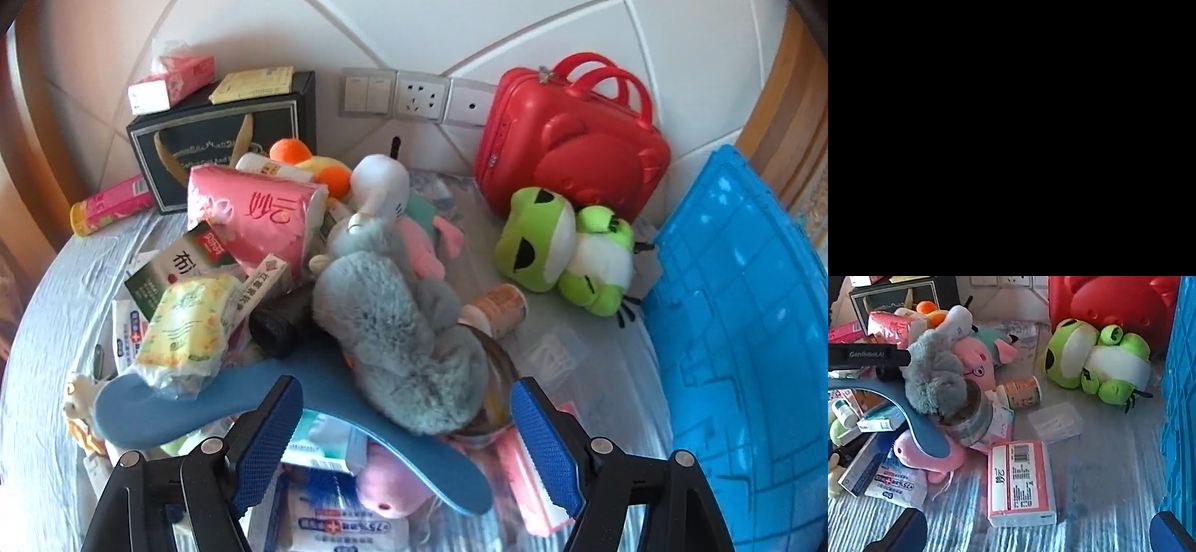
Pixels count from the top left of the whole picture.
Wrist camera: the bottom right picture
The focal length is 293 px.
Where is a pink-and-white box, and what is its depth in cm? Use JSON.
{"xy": [1020, 482], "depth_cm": 39.0}
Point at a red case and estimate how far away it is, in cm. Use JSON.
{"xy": [1112, 286], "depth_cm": 49.3}
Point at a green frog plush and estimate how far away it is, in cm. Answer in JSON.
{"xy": [1094, 367], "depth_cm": 51.4}
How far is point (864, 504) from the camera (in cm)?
42.6
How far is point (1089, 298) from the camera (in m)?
0.522
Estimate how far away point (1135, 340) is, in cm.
49.2
